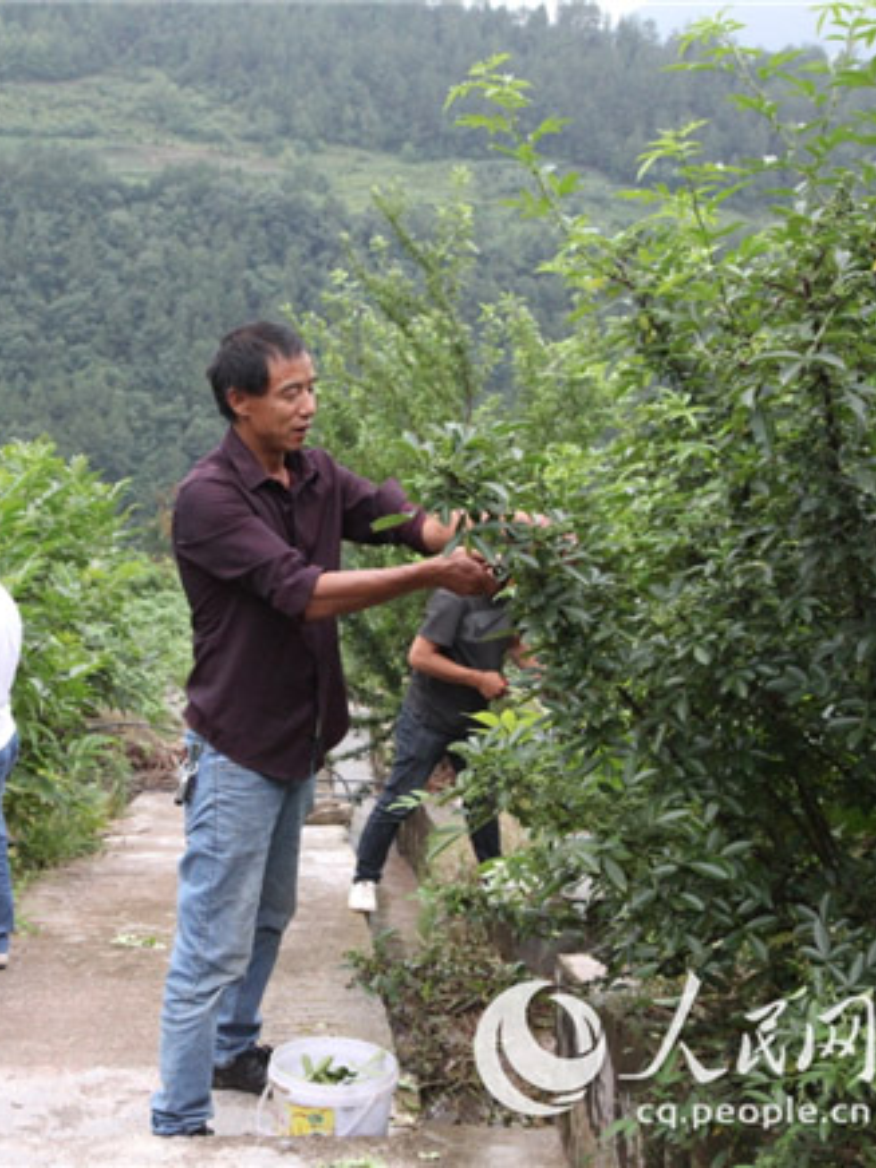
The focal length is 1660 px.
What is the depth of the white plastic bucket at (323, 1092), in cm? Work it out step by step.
Edge pixels: (266, 1086), (397, 1086)
Real size ~ 31.9 cm
Apparent size = 397 - 266 = 131 px
Distance = focal length * real size / apparent size = 1660 * 31.9 / 131 = 404.2 cm
